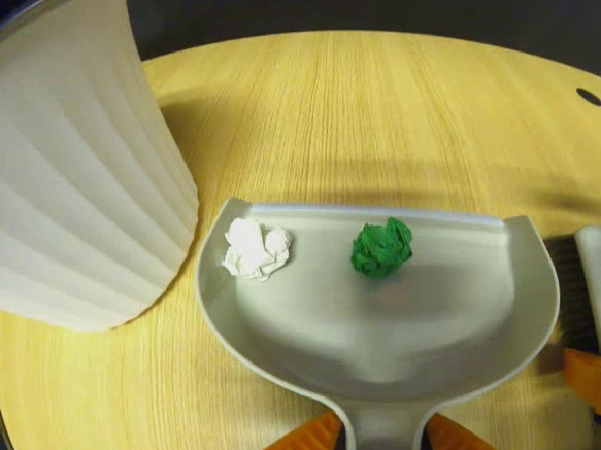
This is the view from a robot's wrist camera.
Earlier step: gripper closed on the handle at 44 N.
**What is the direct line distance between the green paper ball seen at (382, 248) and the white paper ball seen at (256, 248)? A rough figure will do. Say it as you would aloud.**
seven centimetres

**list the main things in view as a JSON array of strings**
["grey dustpan", "white crumpled paper ball", "green crumpled paper ball", "white ribbed bin", "dark-bristled brush", "wooden table", "orange gripper fingers"]

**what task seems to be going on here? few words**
clearing up scraps with a dustpan

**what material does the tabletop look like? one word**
Wood

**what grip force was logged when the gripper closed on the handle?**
44 N

